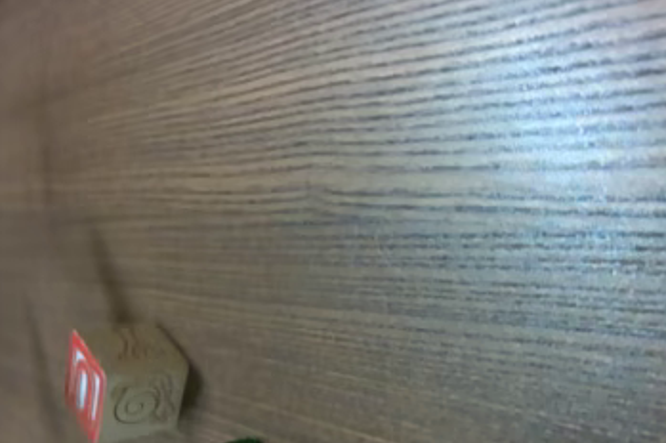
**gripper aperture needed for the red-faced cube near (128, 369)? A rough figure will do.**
I'd estimate 4 cm.

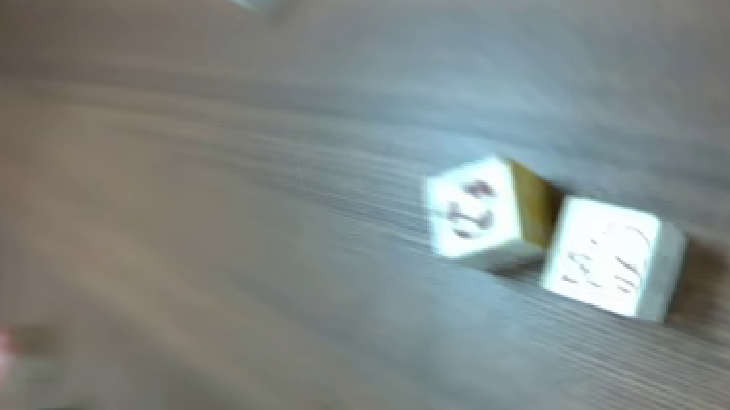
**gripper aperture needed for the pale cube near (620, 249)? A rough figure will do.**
I'd estimate 4 cm.

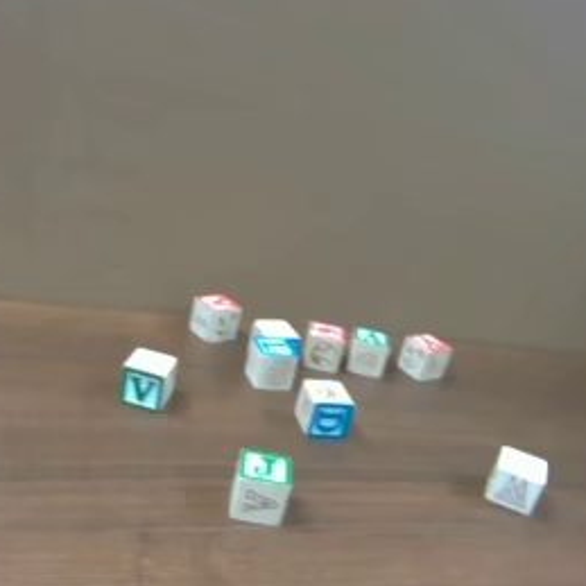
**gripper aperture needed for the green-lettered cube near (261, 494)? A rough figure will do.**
I'd estimate 3 cm.

